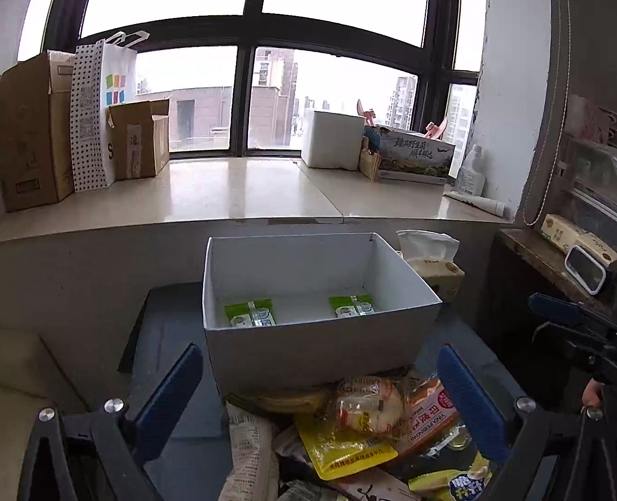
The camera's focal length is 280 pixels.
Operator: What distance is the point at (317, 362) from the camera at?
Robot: 319 millimetres.
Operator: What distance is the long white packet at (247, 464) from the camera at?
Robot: 201 millimetres.
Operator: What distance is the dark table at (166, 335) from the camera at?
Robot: 392 millimetres.
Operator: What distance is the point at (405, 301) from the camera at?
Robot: 408 millimetres.
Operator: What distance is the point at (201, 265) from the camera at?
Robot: 499 millimetres.
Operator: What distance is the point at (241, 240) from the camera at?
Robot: 439 millimetres.
